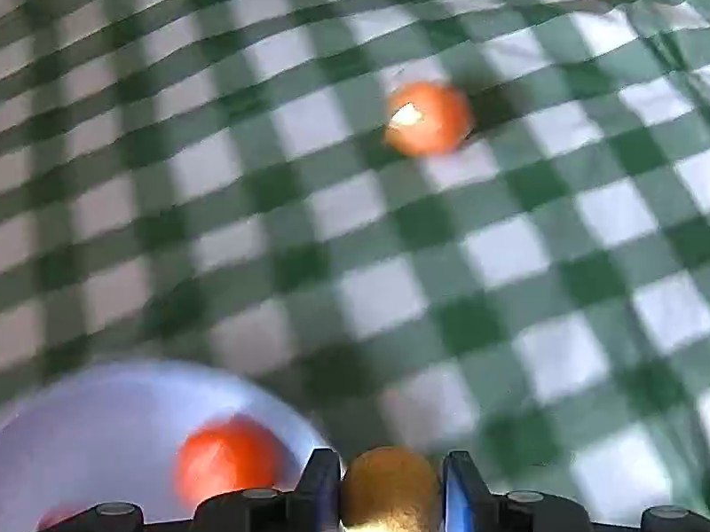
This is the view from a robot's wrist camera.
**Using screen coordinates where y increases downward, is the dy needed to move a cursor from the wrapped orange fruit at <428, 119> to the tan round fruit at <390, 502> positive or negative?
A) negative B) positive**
B

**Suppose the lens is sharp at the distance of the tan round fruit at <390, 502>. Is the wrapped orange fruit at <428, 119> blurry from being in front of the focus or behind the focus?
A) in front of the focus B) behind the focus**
B

